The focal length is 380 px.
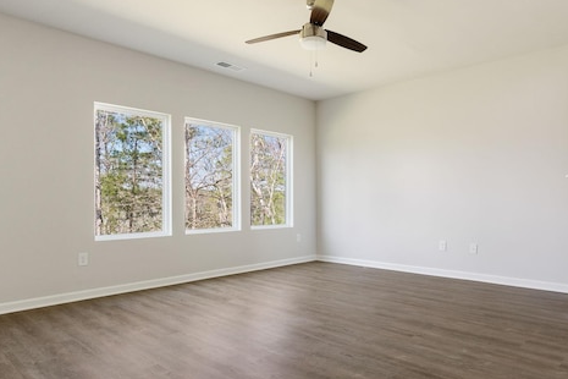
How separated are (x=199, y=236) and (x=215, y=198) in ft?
2.08

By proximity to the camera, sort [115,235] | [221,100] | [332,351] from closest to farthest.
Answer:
[332,351]
[115,235]
[221,100]

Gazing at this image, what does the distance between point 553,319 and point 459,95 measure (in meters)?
3.12

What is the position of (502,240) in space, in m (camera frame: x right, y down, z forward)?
(2.81, 0.65, 4.68)

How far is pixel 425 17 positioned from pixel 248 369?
137 inches

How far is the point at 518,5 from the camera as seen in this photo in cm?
341

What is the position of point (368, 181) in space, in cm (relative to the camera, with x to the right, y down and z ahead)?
(140, -13, 617)

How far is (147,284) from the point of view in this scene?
4732 millimetres

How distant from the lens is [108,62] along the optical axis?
4.56 m

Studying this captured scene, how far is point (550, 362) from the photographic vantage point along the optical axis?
2.36 m

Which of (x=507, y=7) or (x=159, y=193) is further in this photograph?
(x=159, y=193)

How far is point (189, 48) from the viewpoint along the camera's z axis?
4.62 m

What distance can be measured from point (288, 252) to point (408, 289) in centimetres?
243

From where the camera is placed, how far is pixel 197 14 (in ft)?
12.3

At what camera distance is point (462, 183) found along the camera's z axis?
5092 mm

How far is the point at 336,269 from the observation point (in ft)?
19.2

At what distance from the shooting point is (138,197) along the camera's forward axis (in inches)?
190

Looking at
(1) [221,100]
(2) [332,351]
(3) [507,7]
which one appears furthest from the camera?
(1) [221,100]

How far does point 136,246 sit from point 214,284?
1061 mm

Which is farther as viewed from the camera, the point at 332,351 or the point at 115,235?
the point at 115,235

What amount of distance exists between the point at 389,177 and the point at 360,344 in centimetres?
358

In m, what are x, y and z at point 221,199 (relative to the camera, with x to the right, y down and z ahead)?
(-0.91, 0.16, 5.69)
